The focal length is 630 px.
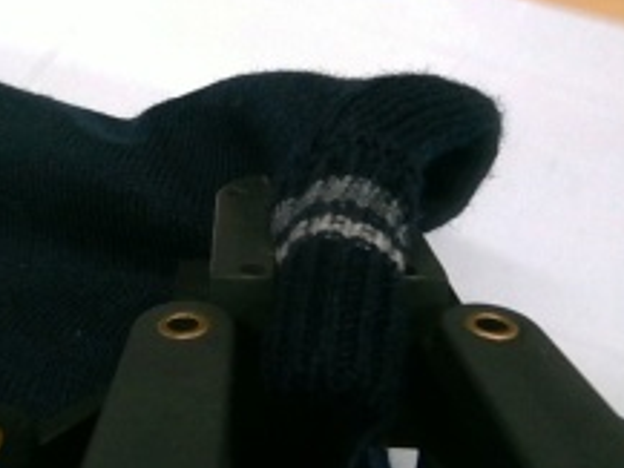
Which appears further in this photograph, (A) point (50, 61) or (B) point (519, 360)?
(A) point (50, 61)

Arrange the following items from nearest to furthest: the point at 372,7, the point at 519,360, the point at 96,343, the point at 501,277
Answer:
the point at 519,360
the point at 96,343
the point at 501,277
the point at 372,7

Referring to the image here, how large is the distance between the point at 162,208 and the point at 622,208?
0.141 meters

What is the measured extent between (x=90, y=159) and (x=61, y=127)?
0.016 m

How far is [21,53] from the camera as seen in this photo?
0.196 meters

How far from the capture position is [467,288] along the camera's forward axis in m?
0.177

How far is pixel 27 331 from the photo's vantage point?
5.45 inches

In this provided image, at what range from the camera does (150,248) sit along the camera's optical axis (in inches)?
6.21

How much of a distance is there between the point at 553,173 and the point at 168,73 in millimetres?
128

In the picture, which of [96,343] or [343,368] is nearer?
[343,368]

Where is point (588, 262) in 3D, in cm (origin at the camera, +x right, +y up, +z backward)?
(7.9, -0.8, -18.8)

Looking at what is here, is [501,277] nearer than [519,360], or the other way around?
[519,360]

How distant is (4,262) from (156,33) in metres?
0.100

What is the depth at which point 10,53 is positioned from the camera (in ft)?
0.640

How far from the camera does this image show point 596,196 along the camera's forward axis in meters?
0.203

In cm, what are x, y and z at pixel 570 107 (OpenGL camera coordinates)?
(8.9, 4.4, -22.5)

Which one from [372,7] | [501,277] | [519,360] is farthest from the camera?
[372,7]

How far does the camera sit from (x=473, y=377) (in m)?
0.070

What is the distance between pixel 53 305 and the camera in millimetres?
145

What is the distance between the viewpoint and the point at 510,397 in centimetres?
6.6

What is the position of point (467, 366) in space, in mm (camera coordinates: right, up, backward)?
(17, -15, -72)

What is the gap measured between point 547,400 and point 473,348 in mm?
11
